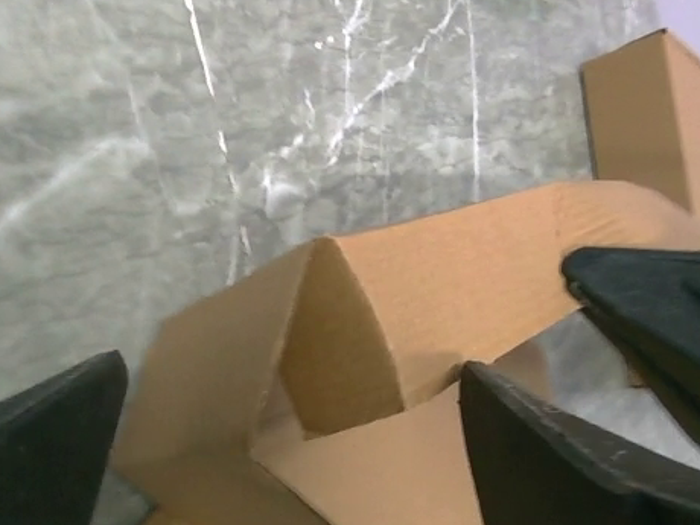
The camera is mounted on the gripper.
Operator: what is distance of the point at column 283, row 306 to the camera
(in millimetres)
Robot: Depth: 146 millimetres.
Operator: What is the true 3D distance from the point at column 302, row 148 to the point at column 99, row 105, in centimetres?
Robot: Just about 9.3 centimetres.
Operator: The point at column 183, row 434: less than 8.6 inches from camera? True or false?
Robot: true
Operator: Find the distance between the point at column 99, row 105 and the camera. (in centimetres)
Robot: Close to 21.2 centimetres.
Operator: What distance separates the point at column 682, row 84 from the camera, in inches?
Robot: Somewhere near 18.3 inches.
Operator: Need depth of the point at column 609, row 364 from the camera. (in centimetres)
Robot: I'd estimate 43.3 centimetres.
